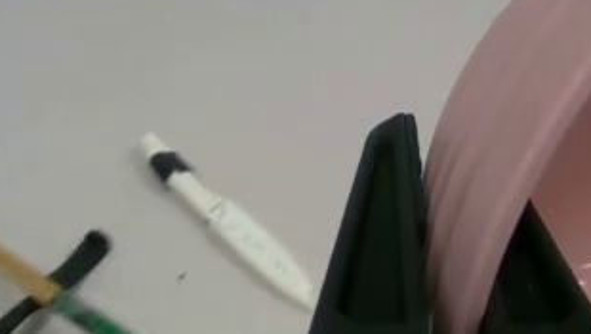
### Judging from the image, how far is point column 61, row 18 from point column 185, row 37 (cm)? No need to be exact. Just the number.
12

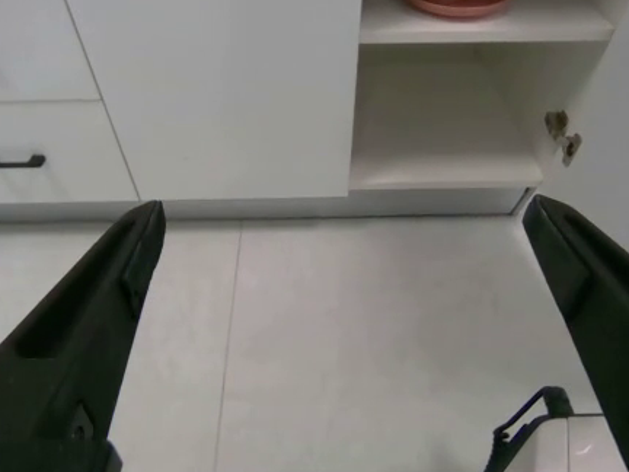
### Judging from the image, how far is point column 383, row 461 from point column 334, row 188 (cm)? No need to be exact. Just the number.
46

